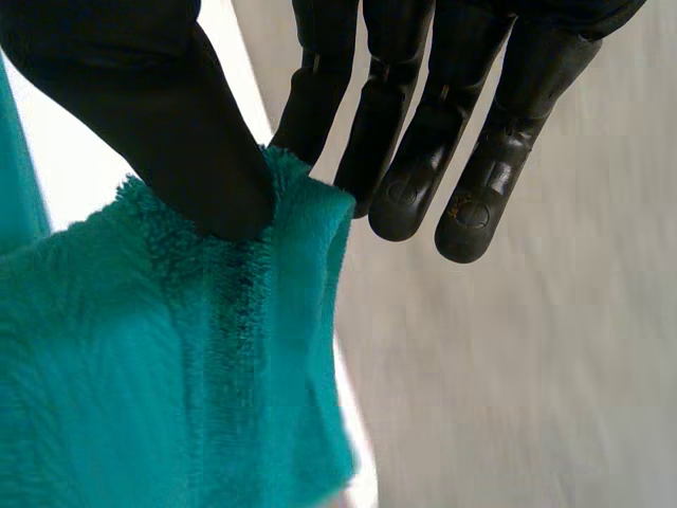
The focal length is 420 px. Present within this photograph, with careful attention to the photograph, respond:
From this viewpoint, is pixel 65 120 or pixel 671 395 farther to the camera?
pixel 671 395

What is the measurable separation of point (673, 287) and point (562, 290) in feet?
0.396

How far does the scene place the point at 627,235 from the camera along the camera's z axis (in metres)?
0.513

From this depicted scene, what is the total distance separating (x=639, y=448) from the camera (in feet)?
1.693

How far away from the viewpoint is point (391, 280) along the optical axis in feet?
2.007

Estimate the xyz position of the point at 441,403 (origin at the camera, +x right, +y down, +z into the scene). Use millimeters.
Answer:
(153, 219, 594)

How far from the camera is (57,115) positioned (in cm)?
28.5

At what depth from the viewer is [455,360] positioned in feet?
1.924

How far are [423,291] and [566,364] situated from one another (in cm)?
20.5

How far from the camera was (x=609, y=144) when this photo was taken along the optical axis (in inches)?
20.31

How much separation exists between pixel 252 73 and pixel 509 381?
1.963ft

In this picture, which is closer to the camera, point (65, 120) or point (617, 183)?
point (65, 120)

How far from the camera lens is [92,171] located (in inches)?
11.73

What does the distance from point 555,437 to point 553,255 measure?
24.1cm

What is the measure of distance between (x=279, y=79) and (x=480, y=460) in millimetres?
641

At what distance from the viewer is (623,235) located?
51.4cm

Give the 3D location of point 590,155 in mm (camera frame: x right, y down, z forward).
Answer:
(324, -121, 523)

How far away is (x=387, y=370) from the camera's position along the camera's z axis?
619mm

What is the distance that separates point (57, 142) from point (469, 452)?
23.71 inches

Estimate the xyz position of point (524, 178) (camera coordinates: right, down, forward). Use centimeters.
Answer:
(25.0, -9.6, 54.9)
